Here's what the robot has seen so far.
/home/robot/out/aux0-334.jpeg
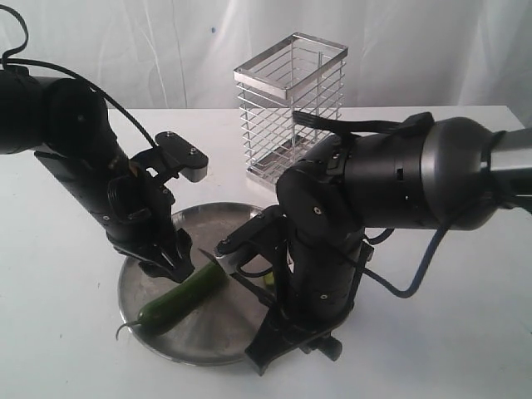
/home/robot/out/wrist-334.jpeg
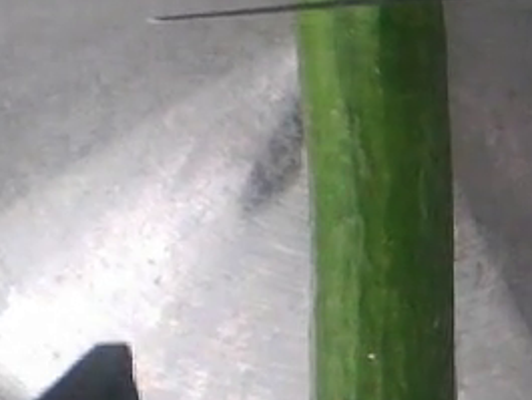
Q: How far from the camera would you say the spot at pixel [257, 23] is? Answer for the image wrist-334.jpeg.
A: Roughly 19.2 cm.
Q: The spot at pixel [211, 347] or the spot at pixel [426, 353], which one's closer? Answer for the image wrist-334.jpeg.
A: The spot at pixel [426, 353].
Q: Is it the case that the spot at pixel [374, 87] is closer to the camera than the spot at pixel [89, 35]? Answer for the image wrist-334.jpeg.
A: Yes.
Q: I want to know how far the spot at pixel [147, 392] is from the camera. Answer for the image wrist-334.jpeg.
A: Roughly 20.3 cm.
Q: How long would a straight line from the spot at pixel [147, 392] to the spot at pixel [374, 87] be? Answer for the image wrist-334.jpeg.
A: Roughly 8.2 cm.
